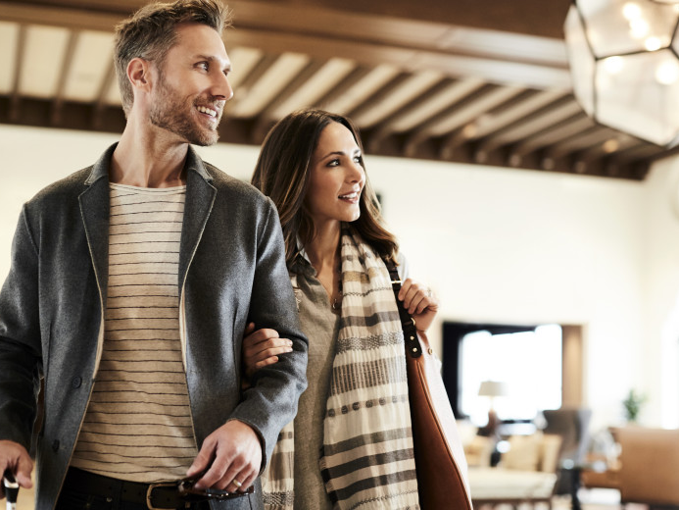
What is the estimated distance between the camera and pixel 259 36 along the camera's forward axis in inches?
311

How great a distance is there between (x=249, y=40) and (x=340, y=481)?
259 inches

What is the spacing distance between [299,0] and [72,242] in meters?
5.86

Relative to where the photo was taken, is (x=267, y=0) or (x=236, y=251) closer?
(x=236, y=251)

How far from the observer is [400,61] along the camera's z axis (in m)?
8.58

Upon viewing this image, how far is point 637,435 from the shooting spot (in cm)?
803

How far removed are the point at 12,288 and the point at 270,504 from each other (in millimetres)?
767

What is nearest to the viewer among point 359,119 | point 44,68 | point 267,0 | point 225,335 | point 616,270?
point 225,335

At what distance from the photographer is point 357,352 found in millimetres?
2058

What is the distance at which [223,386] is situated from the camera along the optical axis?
1.53 m

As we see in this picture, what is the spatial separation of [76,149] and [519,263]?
683 cm

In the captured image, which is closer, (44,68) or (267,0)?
(267,0)

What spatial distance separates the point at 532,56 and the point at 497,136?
4.65 meters

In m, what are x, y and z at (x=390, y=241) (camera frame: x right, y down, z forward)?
(0.14, -0.04, 2.35)

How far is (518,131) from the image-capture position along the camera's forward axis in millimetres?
12599

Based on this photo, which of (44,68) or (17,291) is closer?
(17,291)

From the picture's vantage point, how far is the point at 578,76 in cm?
484

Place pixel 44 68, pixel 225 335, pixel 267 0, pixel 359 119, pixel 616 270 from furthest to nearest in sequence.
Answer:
1. pixel 616 270
2. pixel 359 119
3. pixel 44 68
4. pixel 267 0
5. pixel 225 335

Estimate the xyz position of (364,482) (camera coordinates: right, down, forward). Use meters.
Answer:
(0.06, 0.52, 1.98)

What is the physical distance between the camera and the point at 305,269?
2222 millimetres

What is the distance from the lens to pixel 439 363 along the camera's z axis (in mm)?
2248

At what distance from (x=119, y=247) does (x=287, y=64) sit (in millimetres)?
8575

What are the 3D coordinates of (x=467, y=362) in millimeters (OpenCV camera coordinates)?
(2125, 1777, 14240)
